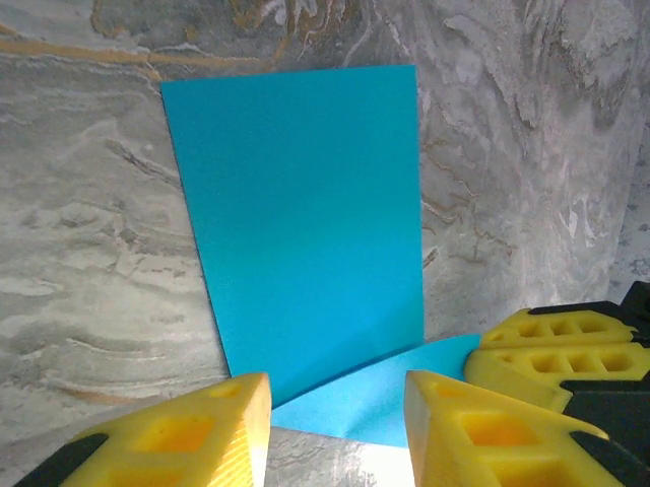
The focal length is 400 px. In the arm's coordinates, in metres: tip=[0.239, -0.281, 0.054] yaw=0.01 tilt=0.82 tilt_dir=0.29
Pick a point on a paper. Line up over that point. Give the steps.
Paper: at (299, 161)
Going straight down, the gripper lands at: (240, 338)
Offset right in the picture ≈ 0.024 m
Offset up in the picture ≈ 0.052 m
Picture right, in the arm's axes = (cos(yaw), sin(yaw)) = (cos(0.01), sin(0.01)) = (1.000, 0.010)
Picture up, in the arm's axes = (-sin(yaw), cos(yaw)) = (-0.010, 1.000)
Move = offset right × picture right + offset up × picture up = 0.024 × (1.000, 0.010) + 0.052 × (-0.010, 1.000) = (0.023, 0.052) m
Goal = tip + move = (0.239, -0.281) + (0.023, 0.052) = (0.262, -0.229) m
Distance to move = √(0.023² + 0.052²) = 0.057 m
Lined up already (within 0.02 m)? 0.057 ≥ 0.02, so no
